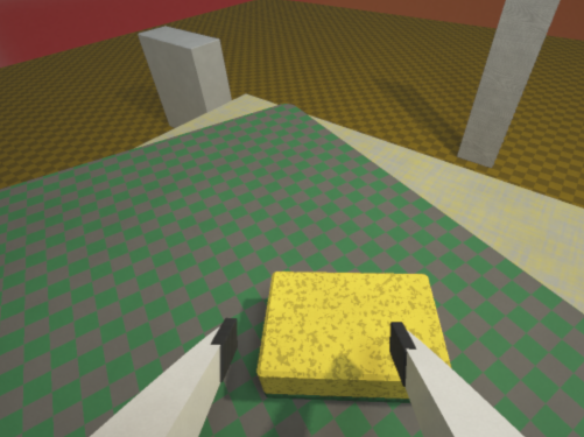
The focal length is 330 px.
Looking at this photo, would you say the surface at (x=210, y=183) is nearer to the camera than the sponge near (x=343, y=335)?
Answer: No.
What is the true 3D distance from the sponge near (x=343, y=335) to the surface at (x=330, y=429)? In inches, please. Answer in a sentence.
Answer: The distance from the sponge near (x=343, y=335) to the surface at (x=330, y=429) is 1.9in.
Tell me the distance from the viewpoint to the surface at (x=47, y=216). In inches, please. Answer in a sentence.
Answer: The camera sees the surface at (x=47, y=216) at a depth of 12.3in.
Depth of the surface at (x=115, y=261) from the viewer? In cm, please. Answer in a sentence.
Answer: The distance from the camera to the surface at (x=115, y=261) is 26.8cm.
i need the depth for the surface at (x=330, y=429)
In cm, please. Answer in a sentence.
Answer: The surface at (x=330, y=429) sits 17.6cm from the camera.
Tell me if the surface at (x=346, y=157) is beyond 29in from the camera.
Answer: No.
